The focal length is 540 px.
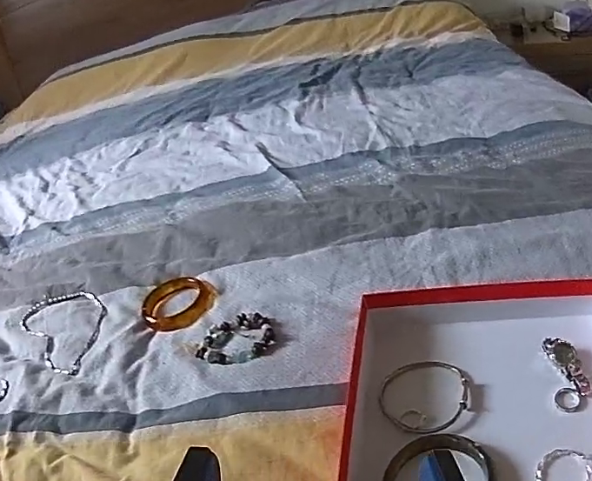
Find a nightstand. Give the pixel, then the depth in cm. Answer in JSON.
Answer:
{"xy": [576, 58], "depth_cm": 155.2}

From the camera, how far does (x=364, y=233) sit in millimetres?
577

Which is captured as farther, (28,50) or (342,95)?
(28,50)

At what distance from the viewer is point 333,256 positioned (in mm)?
551

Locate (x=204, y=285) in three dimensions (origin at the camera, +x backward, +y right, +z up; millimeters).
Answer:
(-565, -97, -47)

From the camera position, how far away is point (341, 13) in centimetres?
151.5

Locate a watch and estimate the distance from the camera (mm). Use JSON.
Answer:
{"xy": [567, 360], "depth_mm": 364}

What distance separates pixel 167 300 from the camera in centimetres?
56.2

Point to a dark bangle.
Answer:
[394, 470]

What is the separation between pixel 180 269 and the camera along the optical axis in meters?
0.61

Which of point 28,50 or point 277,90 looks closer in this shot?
point 277,90

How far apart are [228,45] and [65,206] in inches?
32.65

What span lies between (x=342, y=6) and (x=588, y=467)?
1525 millimetres

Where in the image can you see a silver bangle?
(429, 397)

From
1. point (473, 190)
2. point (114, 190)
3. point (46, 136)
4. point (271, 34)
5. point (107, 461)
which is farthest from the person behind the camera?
point (271, 34)

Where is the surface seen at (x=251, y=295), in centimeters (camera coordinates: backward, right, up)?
(-53.3, -4.4, -5.4)

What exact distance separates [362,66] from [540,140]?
62.0 cm

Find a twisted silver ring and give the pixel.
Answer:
[565, 473]

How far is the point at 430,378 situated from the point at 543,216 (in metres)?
0.26

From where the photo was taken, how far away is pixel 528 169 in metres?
0.65

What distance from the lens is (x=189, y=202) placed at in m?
0.77

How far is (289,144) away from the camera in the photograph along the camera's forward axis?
0.86 m
